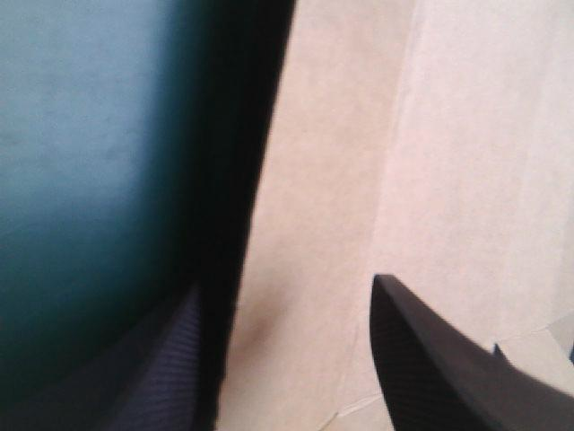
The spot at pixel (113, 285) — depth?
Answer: It's 12.2 cm away.
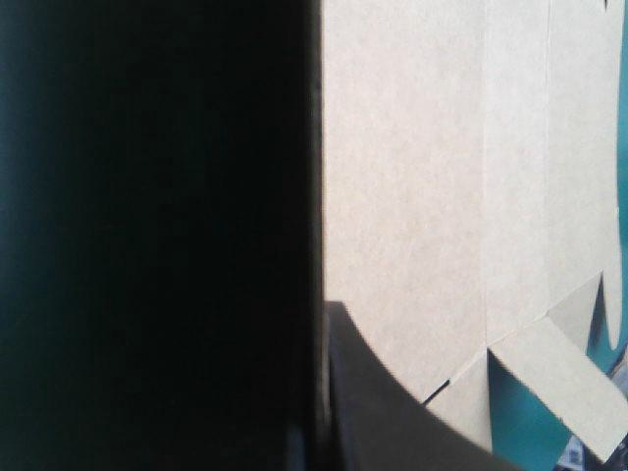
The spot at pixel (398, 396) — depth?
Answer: It's 7.7 cm away.
